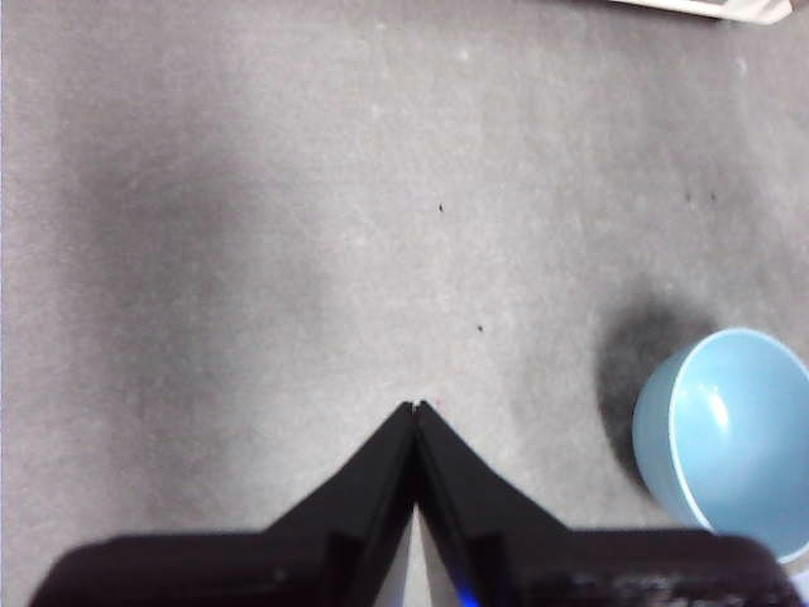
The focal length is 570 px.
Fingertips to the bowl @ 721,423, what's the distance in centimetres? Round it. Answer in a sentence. The gap is 31 centimeters.
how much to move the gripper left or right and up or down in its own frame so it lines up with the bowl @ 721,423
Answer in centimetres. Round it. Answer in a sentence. The gripper should go 19 centimeters to the right and 13 centimeters down.
